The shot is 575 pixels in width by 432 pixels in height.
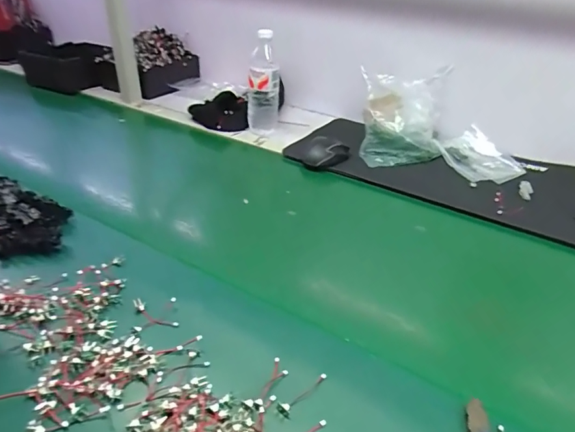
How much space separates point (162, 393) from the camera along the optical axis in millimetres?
412

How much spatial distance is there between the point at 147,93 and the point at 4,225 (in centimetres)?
72.9

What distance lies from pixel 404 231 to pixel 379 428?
419 millimetres

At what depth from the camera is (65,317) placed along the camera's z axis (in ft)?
1.58

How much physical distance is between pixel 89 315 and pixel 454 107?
881 mm

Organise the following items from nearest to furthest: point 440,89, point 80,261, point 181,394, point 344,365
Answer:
point 181,394, point 344,365, point 80,261, point 440,89

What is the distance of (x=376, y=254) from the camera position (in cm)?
77.1

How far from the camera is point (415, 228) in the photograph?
75.5 centimetres

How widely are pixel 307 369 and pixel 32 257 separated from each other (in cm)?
41.4

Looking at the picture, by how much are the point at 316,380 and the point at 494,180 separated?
63.8 cm

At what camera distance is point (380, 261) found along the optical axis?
2.538 ft

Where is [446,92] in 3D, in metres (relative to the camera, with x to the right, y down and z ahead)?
(0.376, -0.291, 0.986)

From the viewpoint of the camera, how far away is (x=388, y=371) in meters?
0.45

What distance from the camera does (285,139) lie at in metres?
0.98

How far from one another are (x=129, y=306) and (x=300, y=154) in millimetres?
484

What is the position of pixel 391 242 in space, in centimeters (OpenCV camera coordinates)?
(19.0, 4.8, 76.4)

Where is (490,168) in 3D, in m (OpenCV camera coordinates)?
(0.442, -0.103, 0.911)

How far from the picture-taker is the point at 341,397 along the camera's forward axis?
0.42m

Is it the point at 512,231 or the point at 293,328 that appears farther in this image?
the point at 512,231

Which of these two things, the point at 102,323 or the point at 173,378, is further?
the point at 102,323

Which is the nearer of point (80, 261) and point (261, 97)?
point (80, 261)

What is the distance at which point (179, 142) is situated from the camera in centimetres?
112.1

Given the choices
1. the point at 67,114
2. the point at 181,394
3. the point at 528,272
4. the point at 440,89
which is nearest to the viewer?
the point at 181,394
